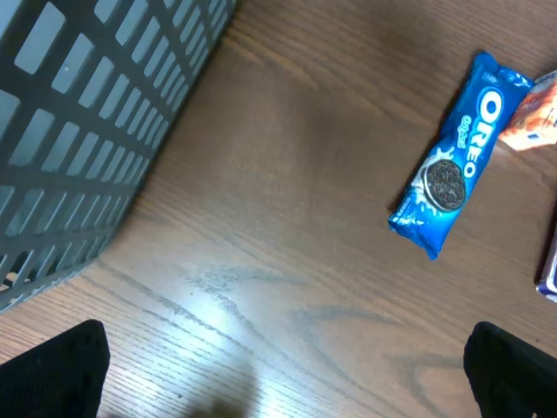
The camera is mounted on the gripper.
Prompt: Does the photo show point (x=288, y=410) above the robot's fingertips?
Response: No.

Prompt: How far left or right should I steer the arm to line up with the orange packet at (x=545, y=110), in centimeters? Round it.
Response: Right by 23 centimetres.

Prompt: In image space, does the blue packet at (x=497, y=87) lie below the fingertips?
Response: No.

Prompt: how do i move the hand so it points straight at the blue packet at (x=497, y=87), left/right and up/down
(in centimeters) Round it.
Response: Right by 20 centimetres, up by 2 centimetres.

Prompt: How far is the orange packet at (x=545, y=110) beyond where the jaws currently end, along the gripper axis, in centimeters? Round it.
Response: 26 centimetres.

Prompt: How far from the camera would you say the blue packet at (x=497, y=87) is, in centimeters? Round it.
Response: 35 centimetres.

